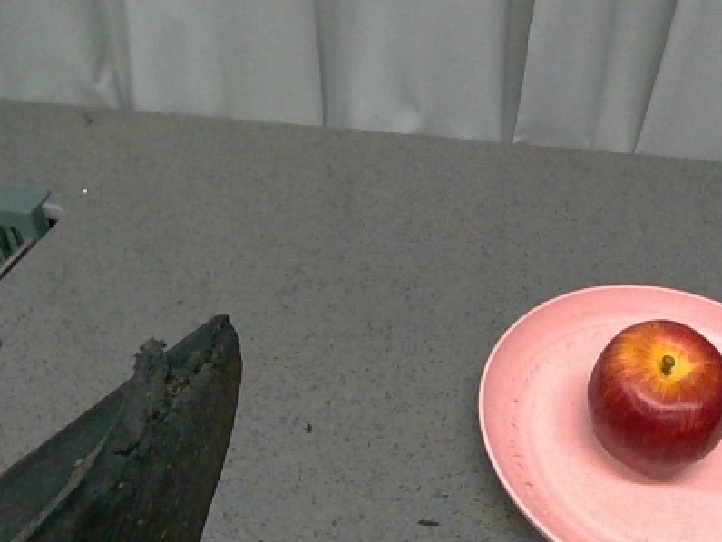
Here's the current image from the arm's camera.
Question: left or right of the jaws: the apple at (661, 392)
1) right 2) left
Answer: 1)

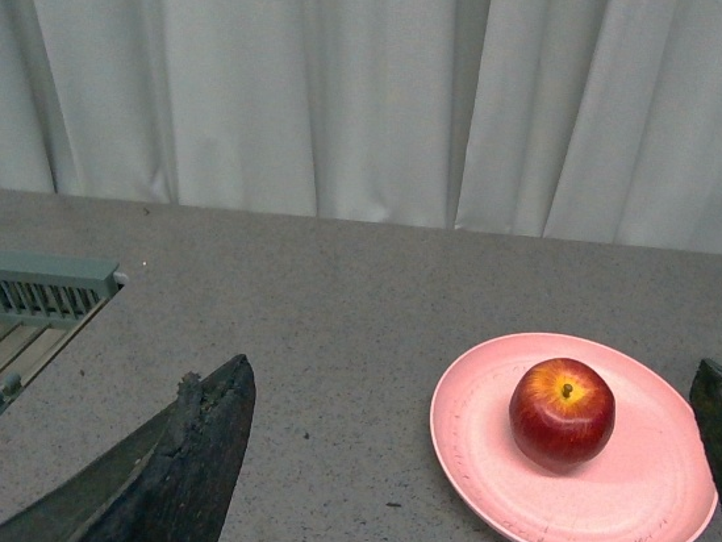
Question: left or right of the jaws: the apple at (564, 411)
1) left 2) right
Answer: 2)

